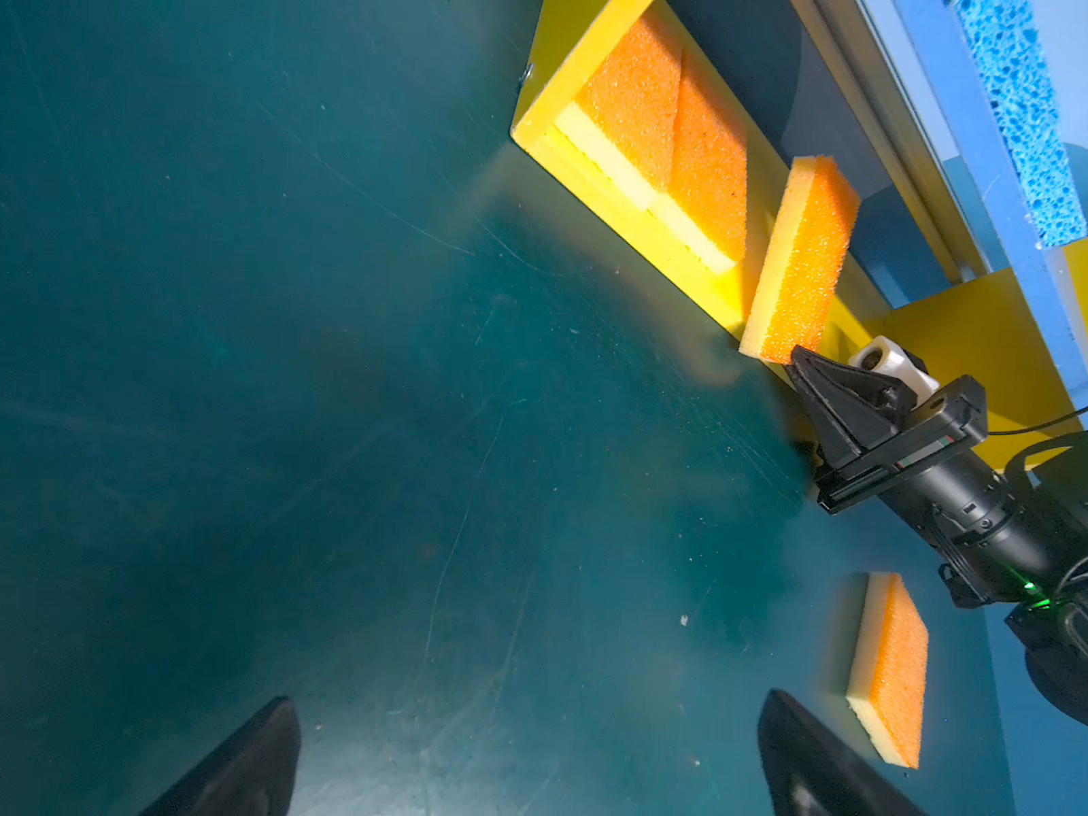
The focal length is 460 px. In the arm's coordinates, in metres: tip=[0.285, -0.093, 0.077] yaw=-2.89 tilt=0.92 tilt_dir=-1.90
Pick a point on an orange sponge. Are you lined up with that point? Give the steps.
Orange sponge: at (821, 202)
Going straight down, the gripper lands at: (399, 658)
Gap right in the image ~ 0.256 m
Gap up in the image ~ 0.254 m
Image right, in the arm's axes = (cos(yaw), sin(yaw)) = (cos(-2.89), sin(-2.89)) = (-0.969, -0.249)
Image up, in the arm's axes = (-sin(yaw), cos(yaw)) = (0.249, -0.969)
Move = gap right * image right + gap up * image up = 0.256 * (-0.969, -0.249) + 0.254 * (0.249, -0.969) = (-0.185, -0.310) m
New position = tip + move = (0.285, -0.093) + (-0.185, -0.310) = (0.100, -0.403) m
Distance to move = sqrt((-0.185)**2 + (-0.310)**2) = 0.361 m
Lined up (within 0.02 m)? 0.361 >= 0.02, so no
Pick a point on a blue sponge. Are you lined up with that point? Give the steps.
Blue sponge: at (998, 26)
Going straight down, the gripper lands at: (399, 658)
Gap right in the image ~ 0.134 m
Gap up in the image ~ 0.191 m
Image right, in the arm's axes = (cos(yaw), sin(yaw)) = (cos(-2.89), sin(-2.89)) = (-0.969, -0.249)
Image up, in the arm's axes = (-sin(yaw), cos(yaw)) = (0.249, -0.969)
Move = gap right * image right + gap up * image up = 0.134 * (-0.969, -0.249) + 0.191 * (0.249, -0.969) = (-0.082, -0.218) m
New position = tip + move = (0.285, -0.093) + (-0.082, -0.218) = (0.203, -0.311) m
Distance to move = sqrt((-0.082)**2 + (-0.218)**2) = 0.233 m
Lined up (within 0.02 m)? 0.233 >= 0.02, so no
